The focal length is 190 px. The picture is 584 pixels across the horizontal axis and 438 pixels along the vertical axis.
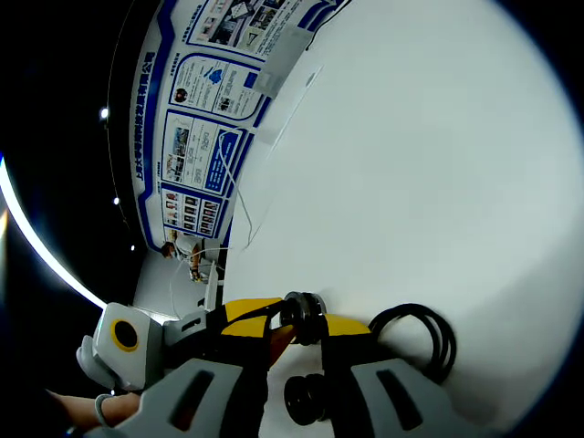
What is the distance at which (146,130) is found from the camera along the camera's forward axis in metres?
1.757

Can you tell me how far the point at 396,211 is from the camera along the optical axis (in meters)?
0.097

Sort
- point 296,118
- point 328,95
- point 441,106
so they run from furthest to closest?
1. point 296,118
2. point 328,95
3. point 441,106

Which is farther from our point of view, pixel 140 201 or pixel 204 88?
pixel 140 201

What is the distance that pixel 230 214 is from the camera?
318.1 centimetres

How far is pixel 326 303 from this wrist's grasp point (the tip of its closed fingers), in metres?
0.020

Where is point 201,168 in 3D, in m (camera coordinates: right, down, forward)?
(-1.318, -0.805, 2.384)

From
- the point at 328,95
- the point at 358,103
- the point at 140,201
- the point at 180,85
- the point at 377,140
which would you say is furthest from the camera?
the point at 140,201

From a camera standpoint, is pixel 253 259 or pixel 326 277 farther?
pixel 253 259

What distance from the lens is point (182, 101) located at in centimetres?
159.7

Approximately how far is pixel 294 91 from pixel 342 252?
515 mm

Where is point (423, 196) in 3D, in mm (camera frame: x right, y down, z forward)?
(64, -15, 81)

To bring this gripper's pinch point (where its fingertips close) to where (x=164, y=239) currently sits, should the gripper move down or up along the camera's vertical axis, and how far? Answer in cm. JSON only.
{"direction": "down", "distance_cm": 24.6}

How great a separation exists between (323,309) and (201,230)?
3.811m

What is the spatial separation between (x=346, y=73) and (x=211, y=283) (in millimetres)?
2270

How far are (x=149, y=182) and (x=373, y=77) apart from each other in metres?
3.447

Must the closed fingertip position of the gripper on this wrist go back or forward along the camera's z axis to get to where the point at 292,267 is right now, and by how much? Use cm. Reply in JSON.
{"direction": "forward", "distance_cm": 7.1}

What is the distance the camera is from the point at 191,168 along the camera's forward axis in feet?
7.736

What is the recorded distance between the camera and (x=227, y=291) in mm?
571

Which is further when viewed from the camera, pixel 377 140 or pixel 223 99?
pixel 223 99

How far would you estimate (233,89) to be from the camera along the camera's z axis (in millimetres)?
1616

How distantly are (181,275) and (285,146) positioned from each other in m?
4.747

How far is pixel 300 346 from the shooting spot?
144 millimetres

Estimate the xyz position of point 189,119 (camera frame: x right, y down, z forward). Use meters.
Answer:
(-1.269, -1.277, 1.792)

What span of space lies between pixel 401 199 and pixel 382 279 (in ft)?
0.148

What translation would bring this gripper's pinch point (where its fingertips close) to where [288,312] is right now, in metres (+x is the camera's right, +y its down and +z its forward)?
(-0.009, 0.004, 0.011)

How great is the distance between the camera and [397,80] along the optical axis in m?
0.105
